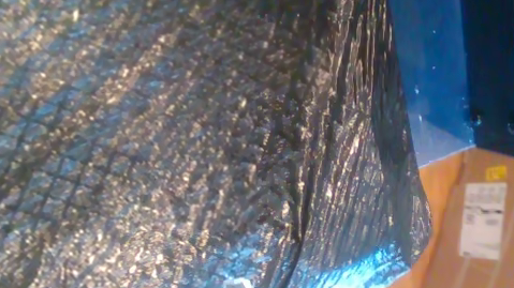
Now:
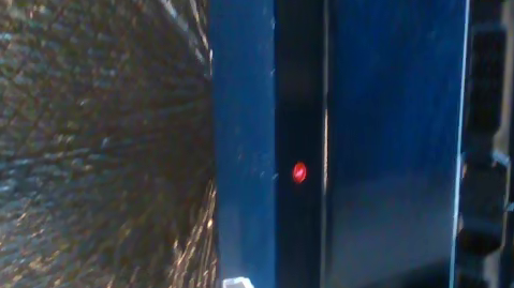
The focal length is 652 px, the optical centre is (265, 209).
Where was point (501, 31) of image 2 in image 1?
out of view
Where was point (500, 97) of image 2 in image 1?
out of view
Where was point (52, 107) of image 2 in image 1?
out of view
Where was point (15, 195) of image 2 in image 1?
out of view
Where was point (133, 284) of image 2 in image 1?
[296, 30]
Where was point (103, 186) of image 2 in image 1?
out of view
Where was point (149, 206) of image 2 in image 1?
out of view
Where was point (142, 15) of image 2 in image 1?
out of view
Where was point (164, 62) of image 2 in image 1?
out of view
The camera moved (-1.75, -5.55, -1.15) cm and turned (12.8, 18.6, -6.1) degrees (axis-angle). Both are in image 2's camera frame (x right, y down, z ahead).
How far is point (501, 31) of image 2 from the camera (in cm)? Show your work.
Match in image 1: out of view, so can't triangulate
Depth by eye ~ 28.1 cm
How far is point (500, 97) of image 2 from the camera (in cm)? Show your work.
Match in image 1: out of view, so can't triangulate
Depth by eye ~ 28.6 cm
